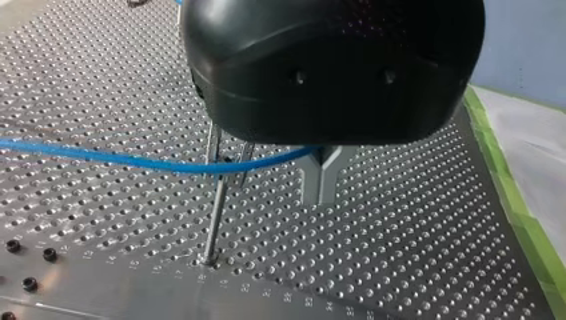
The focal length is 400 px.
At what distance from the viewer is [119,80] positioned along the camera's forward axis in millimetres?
563

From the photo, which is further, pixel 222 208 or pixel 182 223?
pixel 182 223

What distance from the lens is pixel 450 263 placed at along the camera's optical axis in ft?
1.51

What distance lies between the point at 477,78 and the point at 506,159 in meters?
0.43

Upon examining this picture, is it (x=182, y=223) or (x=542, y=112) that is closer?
(x=182, y=223)

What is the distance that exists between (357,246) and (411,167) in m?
0.20

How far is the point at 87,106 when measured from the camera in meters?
0.51

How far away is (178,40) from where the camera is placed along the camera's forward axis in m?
0.70

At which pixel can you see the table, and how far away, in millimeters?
(413, 254), 458 millimeters

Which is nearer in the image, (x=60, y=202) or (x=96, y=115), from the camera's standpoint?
(x=60, y=202)

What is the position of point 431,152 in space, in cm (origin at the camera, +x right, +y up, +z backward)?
(22.8, 2.6, -63.7)

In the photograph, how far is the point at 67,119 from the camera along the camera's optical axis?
477mm

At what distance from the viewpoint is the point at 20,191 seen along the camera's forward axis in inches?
15.18

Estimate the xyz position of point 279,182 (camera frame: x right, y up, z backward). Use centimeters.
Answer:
(-0.8, -1.5, -49.1)

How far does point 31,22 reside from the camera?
618 millimetres

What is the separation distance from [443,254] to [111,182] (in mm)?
375

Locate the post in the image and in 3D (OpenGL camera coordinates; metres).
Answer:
(215, 214), at (-0.060, -0.038, -0.342)

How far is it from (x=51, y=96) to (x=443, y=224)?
512mm

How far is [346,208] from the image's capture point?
0.49m
